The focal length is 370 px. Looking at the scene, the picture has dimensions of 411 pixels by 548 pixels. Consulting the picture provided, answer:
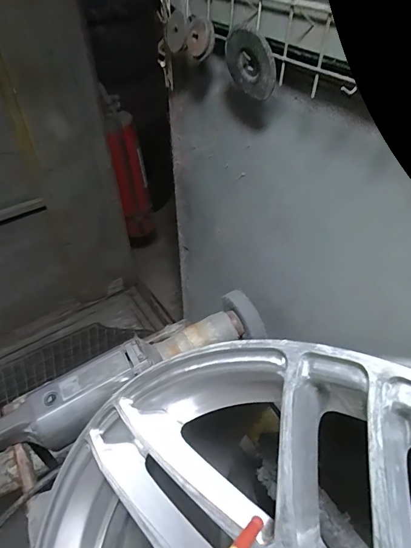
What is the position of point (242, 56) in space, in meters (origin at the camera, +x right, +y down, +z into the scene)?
(0.049, -0.290, 0.488)

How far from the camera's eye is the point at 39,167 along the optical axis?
1301mm

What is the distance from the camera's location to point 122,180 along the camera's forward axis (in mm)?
1429

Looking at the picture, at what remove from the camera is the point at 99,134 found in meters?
1.293

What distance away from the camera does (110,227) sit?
1525 mm

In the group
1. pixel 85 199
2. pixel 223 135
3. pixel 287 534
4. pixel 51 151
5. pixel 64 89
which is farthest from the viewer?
pixel 85 199

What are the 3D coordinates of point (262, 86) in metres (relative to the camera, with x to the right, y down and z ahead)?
(0.077, -0.253, 0.494)

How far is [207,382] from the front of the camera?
0.304m

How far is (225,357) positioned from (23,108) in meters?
1.151

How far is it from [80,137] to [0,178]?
0.315 m

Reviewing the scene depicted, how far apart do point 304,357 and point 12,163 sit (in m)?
1.321

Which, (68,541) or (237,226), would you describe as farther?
(237,226)

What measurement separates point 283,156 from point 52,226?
103.0 cm

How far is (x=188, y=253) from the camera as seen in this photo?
99.2 centimetres

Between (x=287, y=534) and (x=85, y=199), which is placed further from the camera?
(x=85, y=199)

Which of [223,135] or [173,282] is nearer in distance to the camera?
[223,135]

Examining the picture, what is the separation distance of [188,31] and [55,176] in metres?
0.934

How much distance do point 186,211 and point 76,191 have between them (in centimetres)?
68.9

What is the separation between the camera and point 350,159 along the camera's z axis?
489mm

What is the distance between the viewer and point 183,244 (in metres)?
0.970

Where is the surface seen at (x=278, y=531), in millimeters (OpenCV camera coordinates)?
(54, 191, 271)

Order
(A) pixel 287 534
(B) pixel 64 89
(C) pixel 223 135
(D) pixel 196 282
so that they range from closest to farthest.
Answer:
1. (A) pixel 287 534
2. (C) pixel 223 135
3. (D) pixel 196 282
4. (B) pixel 64 89

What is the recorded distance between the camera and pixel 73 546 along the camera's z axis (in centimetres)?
35.8
